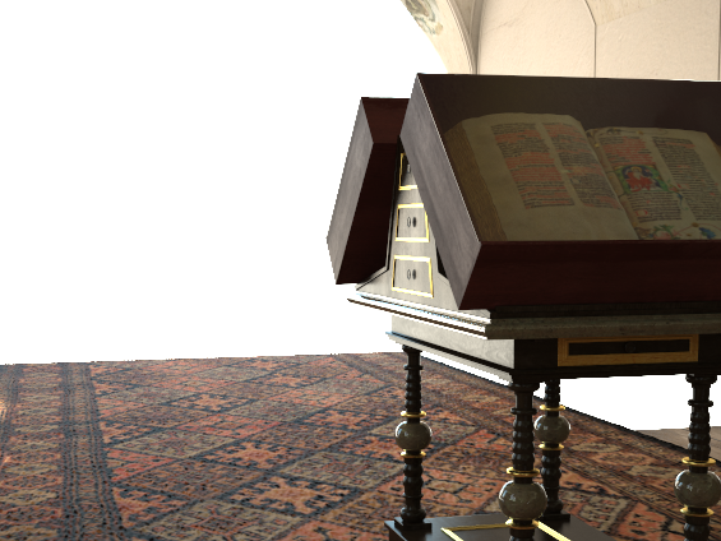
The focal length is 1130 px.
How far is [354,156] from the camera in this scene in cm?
451

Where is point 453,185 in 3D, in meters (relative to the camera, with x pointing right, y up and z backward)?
(0.28, 0.25, -3.40)

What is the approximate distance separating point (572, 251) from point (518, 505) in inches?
33.8

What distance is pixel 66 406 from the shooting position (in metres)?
9.05

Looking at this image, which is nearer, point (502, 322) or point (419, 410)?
point (502, 322)

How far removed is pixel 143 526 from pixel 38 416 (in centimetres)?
346

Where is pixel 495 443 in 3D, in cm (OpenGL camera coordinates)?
(90, -116, -753)

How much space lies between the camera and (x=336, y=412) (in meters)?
8.76

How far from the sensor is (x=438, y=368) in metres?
11.5

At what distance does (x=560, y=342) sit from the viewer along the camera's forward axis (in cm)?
356

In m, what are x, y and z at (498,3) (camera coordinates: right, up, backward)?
(2.32, 4.50, -19.54)

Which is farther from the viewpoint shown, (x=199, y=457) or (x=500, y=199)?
(x=199, y=457)

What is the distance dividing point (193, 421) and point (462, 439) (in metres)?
2.05

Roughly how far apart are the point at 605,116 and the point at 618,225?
533mm

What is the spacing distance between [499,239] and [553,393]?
6.00ft

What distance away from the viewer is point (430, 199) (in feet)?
11.8

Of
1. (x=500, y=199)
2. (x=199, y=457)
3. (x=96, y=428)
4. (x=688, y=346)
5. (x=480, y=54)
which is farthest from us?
(x=480, y=54)

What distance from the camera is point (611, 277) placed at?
3396mm

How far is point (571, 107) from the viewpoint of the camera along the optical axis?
3.75 m

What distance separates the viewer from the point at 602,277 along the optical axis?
3388 millimetres

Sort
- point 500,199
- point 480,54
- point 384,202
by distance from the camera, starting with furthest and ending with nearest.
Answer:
point 480,54, point 384,202, point 500,199

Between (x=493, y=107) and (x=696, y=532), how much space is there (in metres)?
1.56

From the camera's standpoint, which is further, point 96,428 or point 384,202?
point 96,428
